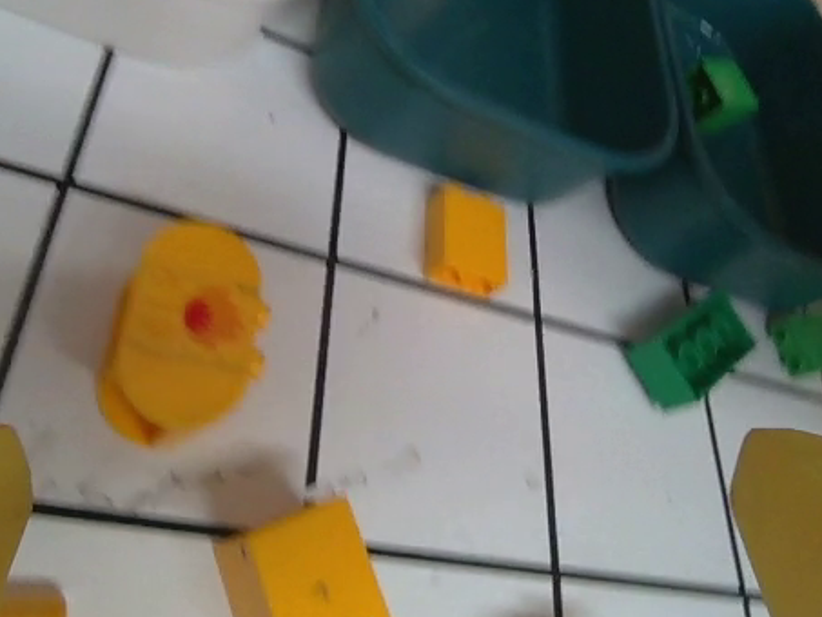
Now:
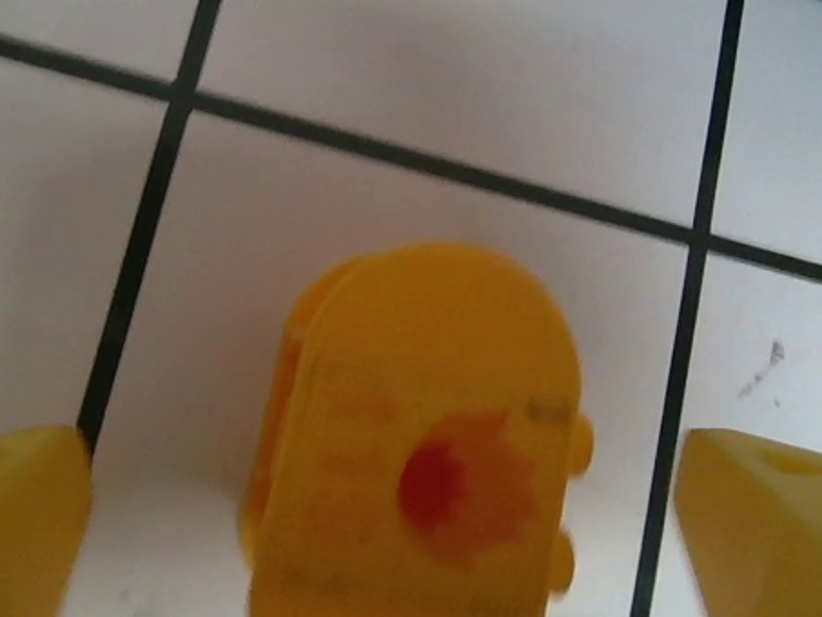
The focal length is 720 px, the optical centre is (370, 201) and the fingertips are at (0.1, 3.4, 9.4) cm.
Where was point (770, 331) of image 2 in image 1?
[370, 304]
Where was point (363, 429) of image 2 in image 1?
[166, 290]
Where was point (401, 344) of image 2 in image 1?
[181, 258]
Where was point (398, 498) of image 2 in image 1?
[183, 318]
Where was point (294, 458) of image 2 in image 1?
[137, 299]
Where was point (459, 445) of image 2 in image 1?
[208, 299]
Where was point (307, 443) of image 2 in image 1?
[142, 294]
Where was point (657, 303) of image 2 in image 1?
[312, 288]
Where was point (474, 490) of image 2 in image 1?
[215, 318]
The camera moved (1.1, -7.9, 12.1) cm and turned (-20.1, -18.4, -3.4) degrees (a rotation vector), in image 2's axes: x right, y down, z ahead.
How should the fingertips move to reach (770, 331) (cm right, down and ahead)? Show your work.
Match in image 1: (370, 304)
Lens distortion: small
Without the rotation = (370, 304) rotated by (20.1, 18.4, 3.4) degrees = (615, 52)
Shift in y = 52 − 331 = -279 px
Pixels from centre = 52 − 201 = -149 px
Depth = (focal length × move down − pixels from centre × move ahead) / shift = (720 × (-7.9) − (-149) × 12.1) / (-279) = (-5688 − (-1802.9)) / (-279) = -3885.1 / (-279) = 13.9 cm
Right of the camera = (x − centre x) × depth / focal length = (770 − 370) × 13.9 / 720 = 7.7 cm
Down from the camera = (y − centre y) × depth / focal length = (331 − 201) × 13.9 / 720 = 2.5 cm
Offset = (right, down, depth) − fingertips = (7.7, 2.5, 13.9) − (0.1, 3.4, 9.4) = (7.6, -0.9, 4.5) cm
Would closing now pinch that exact spot? no
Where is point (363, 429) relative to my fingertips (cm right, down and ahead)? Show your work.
Match in image 1: (166, 290)
Lens distortion: small
Without the rotation = (166, 290) rotated by (20.1, 18.4, 3.4) degrees = (406, 28)
Shift in y = 28 − 429 = -401 px
Pixels from centre = 28 − 201 = -173 px
Depth = (focal length × move down − pixels from centre × move ahead) / shift = (720 × (-7.9) − (-173) × 12.1) / (-401) = (-5688 − (-2093.3)) / (-401) = -3594.7 / (-401) = 9.0 cm
Right of the camera = (x − centre x) × depth / focal length = (363 − 370) × 9.0 / 720 = -0.1 cm
Down from the camera = (y − centre y) × depth / focal length = (429 − 201) × 9.0 / 720 = 2.9 cm
Offset = (right, down, depth) − fingertips = (-0.1, 2.9, 9.0) − (0.1, 3.4, 9.4) = (-0.2, -0.5, -0.4) cm
Would closing now pinch that exact spot? yes
